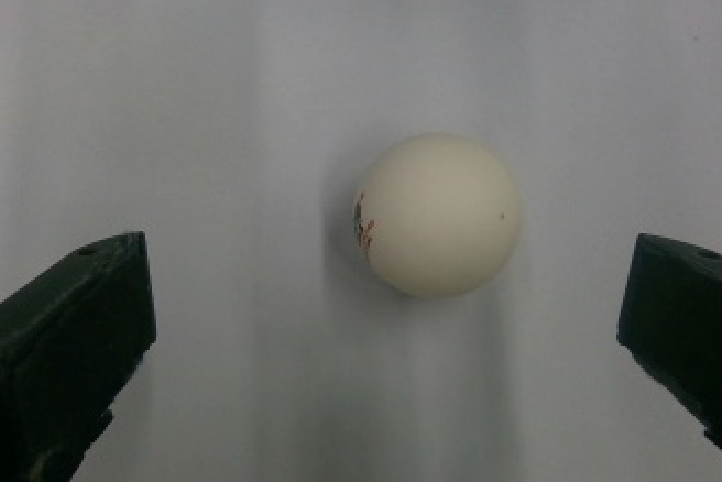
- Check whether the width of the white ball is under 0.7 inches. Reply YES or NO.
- NO
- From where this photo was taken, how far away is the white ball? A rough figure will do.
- Maybe 4 inches.
